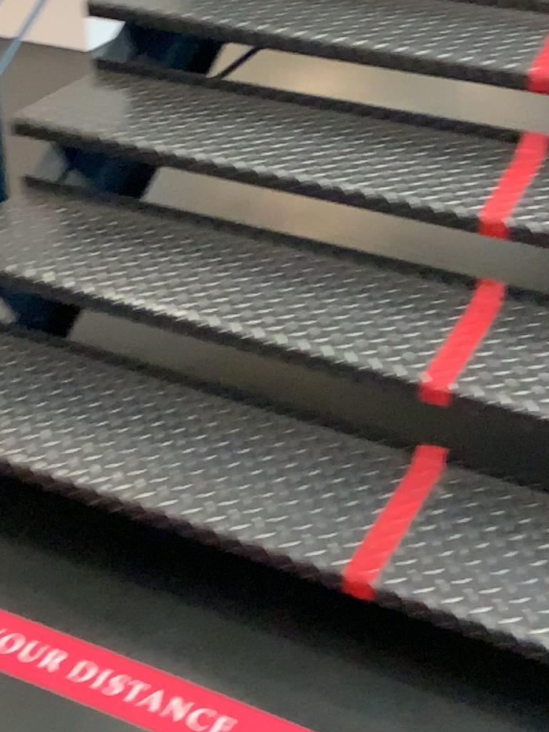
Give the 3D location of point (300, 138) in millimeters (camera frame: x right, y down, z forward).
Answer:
(50, -450, 2452)

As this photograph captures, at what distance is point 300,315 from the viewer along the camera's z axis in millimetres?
2199

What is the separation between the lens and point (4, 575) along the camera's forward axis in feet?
7.03

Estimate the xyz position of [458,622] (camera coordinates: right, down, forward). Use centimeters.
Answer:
(27, 38, 191)

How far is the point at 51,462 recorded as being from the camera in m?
2.16

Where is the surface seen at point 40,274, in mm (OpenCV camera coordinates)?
(-444, -173, 2363)

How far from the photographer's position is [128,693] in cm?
193

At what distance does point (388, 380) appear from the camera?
2300mm

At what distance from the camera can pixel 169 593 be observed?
2108 mm

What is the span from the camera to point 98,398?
2.29 metres

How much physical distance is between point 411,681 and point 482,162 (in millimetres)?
1006

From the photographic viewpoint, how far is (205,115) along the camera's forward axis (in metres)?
2.55

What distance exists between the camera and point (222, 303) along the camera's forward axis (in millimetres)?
2240
